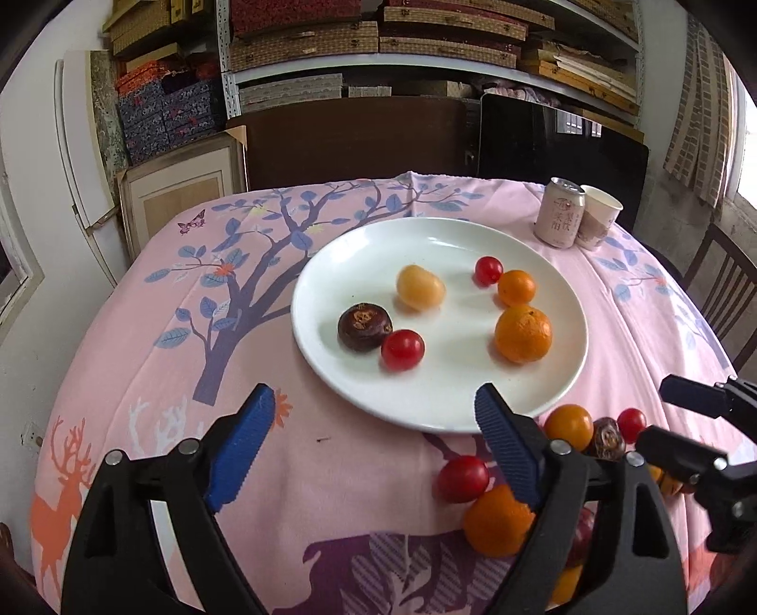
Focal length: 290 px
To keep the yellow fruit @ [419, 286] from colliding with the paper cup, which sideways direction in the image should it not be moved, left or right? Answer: right
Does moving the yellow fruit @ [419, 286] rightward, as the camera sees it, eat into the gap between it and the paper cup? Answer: yes
